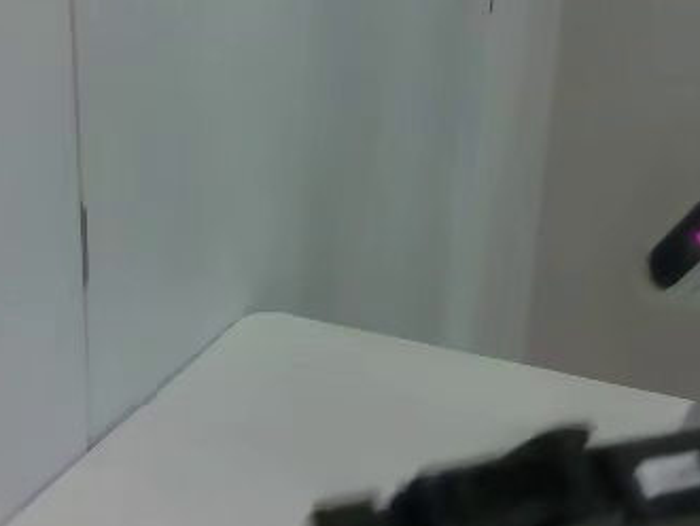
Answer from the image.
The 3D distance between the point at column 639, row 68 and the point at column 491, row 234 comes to 27.4 cm.
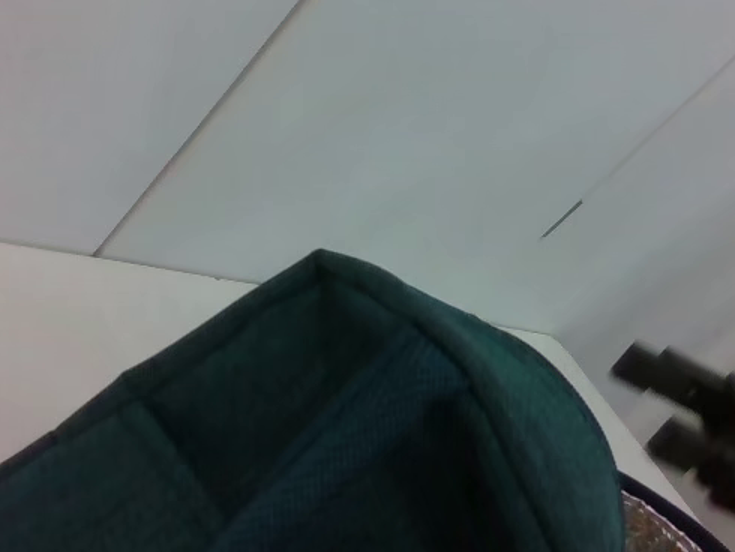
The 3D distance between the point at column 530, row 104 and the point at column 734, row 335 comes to 88.4 cm.
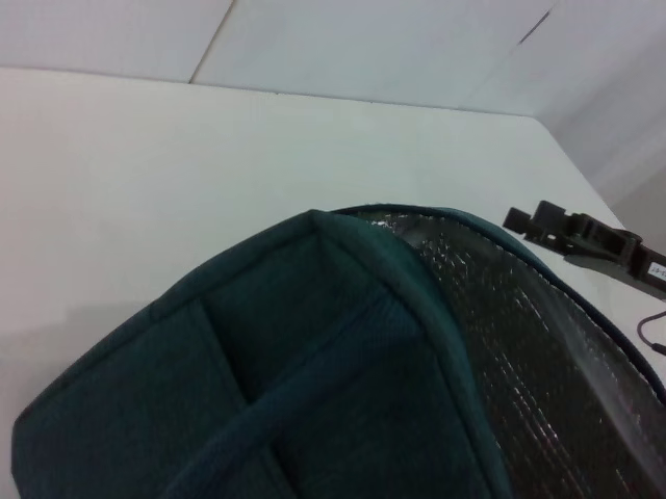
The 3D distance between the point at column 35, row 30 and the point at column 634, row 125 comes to 107.4 cm.
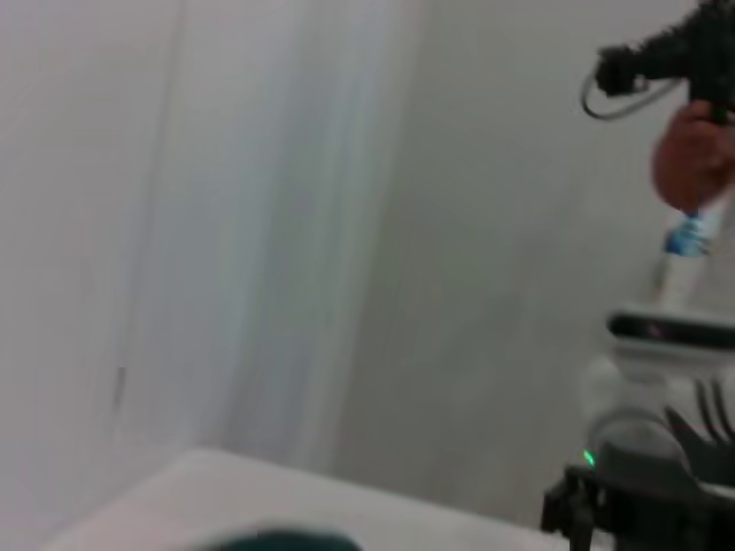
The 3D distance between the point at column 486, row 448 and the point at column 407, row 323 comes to 34.6 cm.
